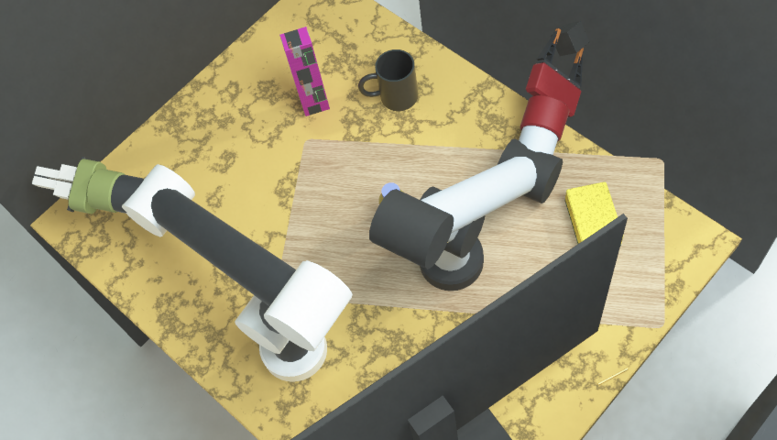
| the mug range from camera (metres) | 1.71 |
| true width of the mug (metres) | 0.09 |
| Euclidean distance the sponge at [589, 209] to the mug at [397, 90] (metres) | 0.40 |
